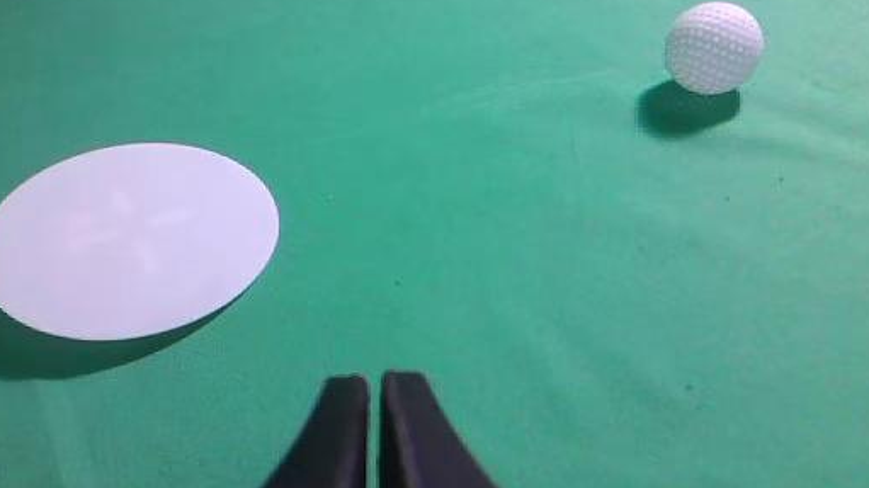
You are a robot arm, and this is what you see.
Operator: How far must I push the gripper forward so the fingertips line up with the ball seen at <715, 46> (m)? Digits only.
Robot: 0.261
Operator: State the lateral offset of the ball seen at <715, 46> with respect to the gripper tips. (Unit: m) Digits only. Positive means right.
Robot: 0.146
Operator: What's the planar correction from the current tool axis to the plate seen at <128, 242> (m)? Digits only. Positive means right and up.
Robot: -0.099, -0.059
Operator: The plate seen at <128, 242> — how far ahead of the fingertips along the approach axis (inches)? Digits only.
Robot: 8.4
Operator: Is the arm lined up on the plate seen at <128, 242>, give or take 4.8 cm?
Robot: No.
